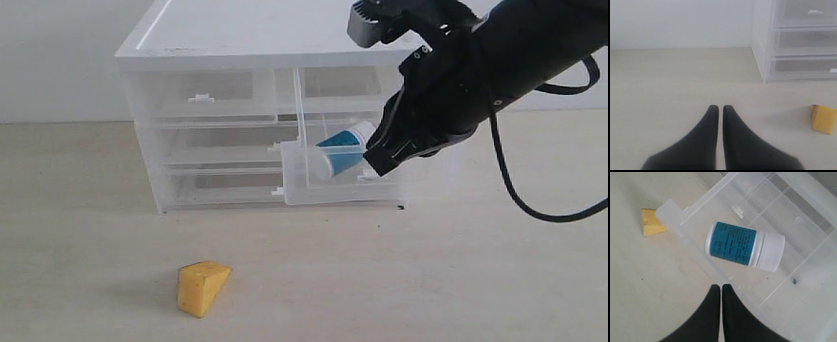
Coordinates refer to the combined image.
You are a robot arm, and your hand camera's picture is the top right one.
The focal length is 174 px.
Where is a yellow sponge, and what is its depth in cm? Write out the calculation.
Location: (823, 119)
Edges: (819, 131), (824, 106)
Size in the image = √((824 - 819)² + (131 - 106)²) = 25 px
True size ≈ 5.0 cm
Depth = focal length · true size / size in the image = 174 · 5.0 / 25 = 34.8 cm
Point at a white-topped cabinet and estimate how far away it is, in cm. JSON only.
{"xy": [762, 53], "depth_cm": 48.2}
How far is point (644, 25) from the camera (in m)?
0.649
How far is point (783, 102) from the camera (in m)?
0.408
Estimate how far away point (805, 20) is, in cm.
40.0
